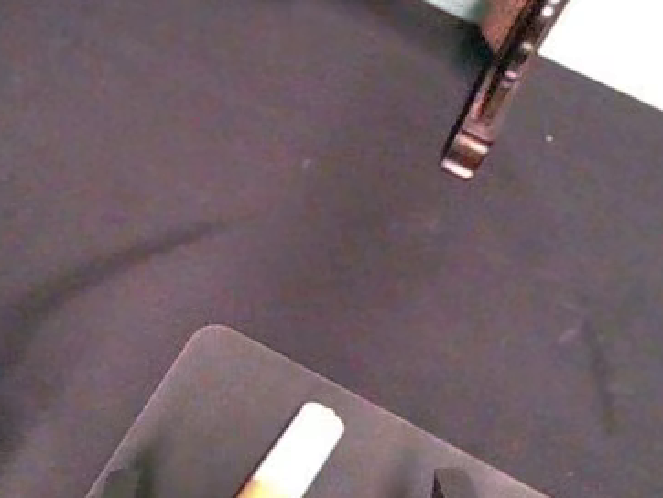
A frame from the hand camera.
Of the spot at (552,13) and the spot at (286,370), which sits deeper in the scene? Answer: the spot at (552,13)
How far away does the spot at (187,376) sit from the point where this was shot, in mm? Answer: 225 mm
Now find how far the spot at (187,376) is from the spot at (552,13). [mm] Answer: 181 mm
Tell me the distance from the camera to the spot at (119,464). [mm] Answer: 204 mm
